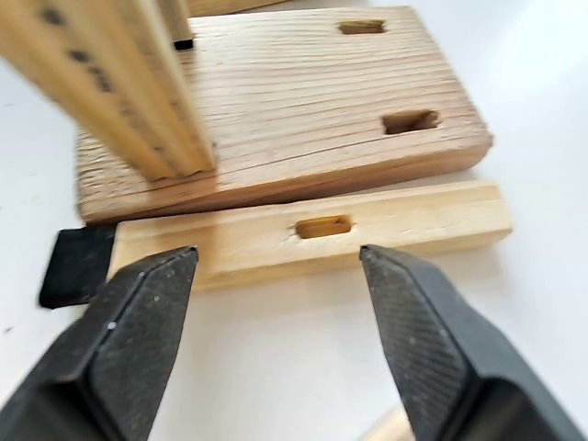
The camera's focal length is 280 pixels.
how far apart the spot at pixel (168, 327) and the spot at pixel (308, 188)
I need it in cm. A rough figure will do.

9 cm

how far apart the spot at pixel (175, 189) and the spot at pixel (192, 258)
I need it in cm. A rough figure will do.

5 cm

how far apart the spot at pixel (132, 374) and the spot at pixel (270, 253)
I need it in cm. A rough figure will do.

7 cm

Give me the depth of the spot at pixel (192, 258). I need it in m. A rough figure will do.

0.10 m

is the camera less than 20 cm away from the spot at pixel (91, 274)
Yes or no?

yes

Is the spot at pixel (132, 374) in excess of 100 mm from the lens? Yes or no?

no

